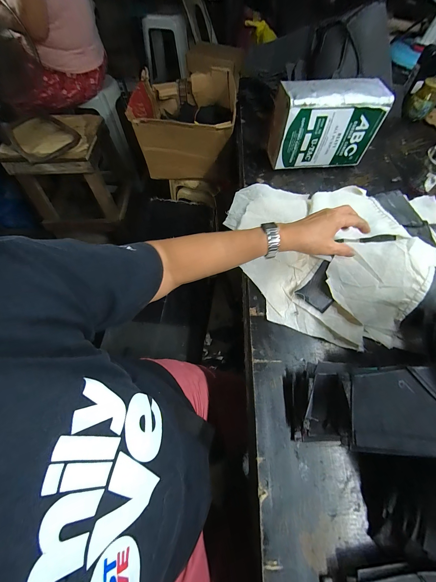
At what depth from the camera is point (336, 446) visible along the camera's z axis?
0.331 meters

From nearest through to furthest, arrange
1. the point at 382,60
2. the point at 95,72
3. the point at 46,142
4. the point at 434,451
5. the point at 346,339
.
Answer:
the point at 434,451, the point at 346,339, the point at 382,60, the point at 46,142, the point at 95,72

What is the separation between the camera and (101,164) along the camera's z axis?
147.9 cm

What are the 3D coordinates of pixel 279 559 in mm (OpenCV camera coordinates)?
(75, 325, 278)

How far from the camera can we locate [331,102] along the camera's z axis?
48.2 centimetres

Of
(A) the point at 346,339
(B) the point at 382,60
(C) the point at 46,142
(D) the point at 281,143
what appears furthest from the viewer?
(C) the point at 46,142

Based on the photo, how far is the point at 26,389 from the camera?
15.5cm

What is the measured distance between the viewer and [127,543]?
205mm

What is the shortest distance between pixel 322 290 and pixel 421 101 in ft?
2.349

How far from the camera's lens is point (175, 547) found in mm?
268

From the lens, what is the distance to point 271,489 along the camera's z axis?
1.010ft

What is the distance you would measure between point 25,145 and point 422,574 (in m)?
1.661

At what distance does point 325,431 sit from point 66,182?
2091 millimetres

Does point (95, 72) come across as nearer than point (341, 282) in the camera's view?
No

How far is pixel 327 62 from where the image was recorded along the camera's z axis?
0.601 m

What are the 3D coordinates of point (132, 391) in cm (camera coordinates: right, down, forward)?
(-8.9, 10.5, 24.0)

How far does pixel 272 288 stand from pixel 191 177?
0.699m

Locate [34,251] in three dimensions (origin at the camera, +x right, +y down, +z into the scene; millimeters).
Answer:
(-144, -31, 181)

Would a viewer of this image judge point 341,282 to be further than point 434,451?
Yes

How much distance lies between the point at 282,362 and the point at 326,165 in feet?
1.739

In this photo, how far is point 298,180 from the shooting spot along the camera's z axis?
59.5 cm

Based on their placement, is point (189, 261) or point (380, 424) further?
point (189, 261)

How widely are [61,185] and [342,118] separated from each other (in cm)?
189.1
